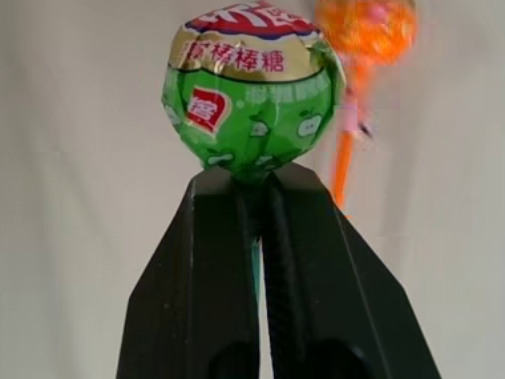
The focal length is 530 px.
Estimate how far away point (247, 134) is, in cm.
8.0
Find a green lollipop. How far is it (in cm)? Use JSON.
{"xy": [253, 93], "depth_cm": 7.8}
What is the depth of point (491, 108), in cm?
15.0
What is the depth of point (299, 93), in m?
0.080
